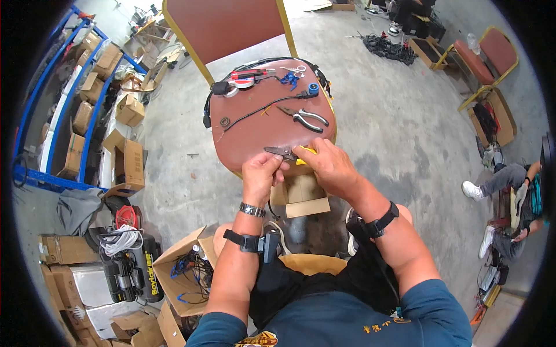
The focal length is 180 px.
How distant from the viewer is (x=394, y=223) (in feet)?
0.93

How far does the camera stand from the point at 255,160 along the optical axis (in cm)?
37.7

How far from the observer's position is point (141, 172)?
1.09 metres

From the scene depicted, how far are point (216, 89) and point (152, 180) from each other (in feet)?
3.30

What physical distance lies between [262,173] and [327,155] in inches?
5.23

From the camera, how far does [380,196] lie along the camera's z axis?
30.5 centimetres

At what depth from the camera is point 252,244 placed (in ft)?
1.12

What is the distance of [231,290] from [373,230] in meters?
0.30

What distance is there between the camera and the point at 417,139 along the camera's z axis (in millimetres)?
842

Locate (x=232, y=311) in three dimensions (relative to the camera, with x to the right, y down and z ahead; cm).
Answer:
(-9.4, 25.3, 25.2)

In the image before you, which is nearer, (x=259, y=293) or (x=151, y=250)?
(x=259, y=293)

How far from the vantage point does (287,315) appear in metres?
0.29

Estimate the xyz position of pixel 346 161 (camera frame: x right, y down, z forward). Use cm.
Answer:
(12.7, -3.0, 33.8)

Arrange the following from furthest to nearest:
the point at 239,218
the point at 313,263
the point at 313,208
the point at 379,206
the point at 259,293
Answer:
the point at 313,208, the point at 313,263, the point at 259,293, the point at 239,218, the point at 379,206

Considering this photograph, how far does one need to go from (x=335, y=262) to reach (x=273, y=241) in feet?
1.12

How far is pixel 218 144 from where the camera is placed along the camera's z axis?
530mm

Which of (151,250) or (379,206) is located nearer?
(379,206)

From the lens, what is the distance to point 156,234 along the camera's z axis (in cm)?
100.8

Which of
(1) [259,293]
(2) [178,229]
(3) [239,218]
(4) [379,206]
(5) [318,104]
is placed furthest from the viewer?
(2) [178,229]

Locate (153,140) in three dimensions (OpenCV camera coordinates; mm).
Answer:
(-1051, -292, 1152)

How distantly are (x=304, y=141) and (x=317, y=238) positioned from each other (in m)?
0.56

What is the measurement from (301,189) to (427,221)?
2.543 feet
